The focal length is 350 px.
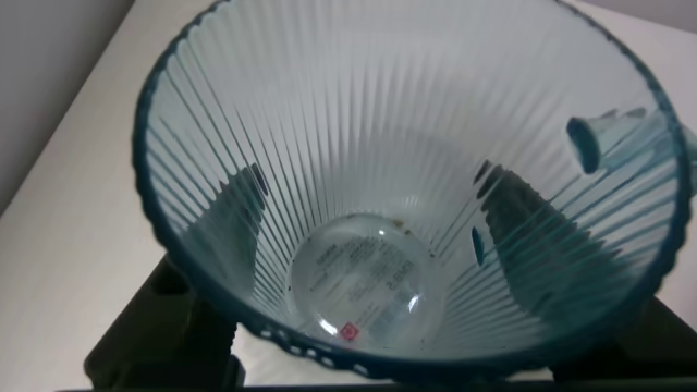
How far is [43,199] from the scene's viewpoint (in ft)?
0.557

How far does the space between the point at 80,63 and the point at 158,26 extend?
0.050 metres

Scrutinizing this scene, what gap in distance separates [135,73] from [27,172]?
0.249 ft

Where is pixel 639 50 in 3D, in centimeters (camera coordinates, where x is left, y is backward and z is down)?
(-18.3, -21.4, -8.8)

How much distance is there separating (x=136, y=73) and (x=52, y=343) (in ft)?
0.471

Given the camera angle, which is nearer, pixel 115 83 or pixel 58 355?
pixel 58 355

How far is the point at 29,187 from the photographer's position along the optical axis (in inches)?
6.78

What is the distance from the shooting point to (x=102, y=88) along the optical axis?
0.197m

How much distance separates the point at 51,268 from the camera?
156mm

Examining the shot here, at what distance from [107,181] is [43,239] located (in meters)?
0.037

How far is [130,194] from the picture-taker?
0.171 m

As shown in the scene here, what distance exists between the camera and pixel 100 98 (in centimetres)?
19.4

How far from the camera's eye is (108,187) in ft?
0.565

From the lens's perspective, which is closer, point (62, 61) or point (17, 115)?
point (17, 115)

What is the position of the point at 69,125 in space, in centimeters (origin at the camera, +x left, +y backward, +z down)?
(14.6, -18.7, -3.7)

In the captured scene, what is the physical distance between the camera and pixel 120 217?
0.166 metres

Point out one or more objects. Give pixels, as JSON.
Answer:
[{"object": "cup", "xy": [403, 186]}]

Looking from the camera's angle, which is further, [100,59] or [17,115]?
[100,59]
